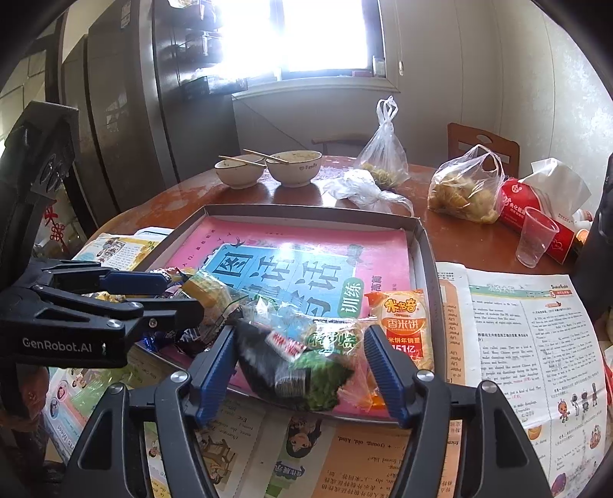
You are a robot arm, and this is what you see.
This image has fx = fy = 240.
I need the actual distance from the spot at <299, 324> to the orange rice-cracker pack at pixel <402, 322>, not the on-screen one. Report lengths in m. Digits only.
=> 0.073
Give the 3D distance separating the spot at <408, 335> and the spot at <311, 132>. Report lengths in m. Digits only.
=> 1.272
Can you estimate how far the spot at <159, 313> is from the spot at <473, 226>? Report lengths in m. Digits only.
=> 0.420
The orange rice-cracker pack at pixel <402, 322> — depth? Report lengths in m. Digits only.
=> 0.153
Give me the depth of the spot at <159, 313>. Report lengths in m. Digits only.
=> 0.109
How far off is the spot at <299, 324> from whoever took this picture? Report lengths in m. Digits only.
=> 0.154
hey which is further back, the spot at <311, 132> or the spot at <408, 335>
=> spot at <311, 132>
